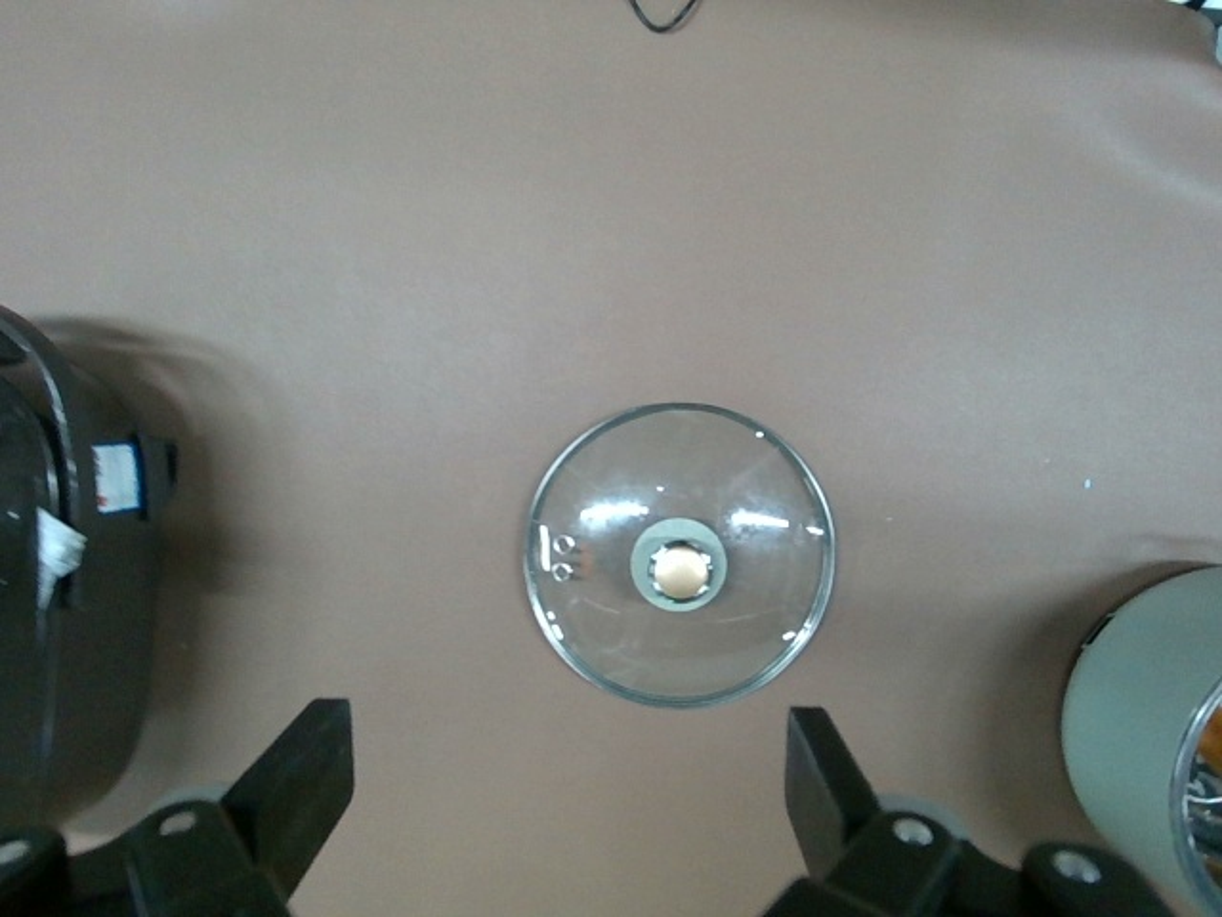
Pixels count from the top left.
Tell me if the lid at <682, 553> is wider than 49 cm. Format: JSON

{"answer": false}

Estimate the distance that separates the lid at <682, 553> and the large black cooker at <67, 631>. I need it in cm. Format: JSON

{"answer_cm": 39.8}

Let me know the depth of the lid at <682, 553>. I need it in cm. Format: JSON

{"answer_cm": 52.6}

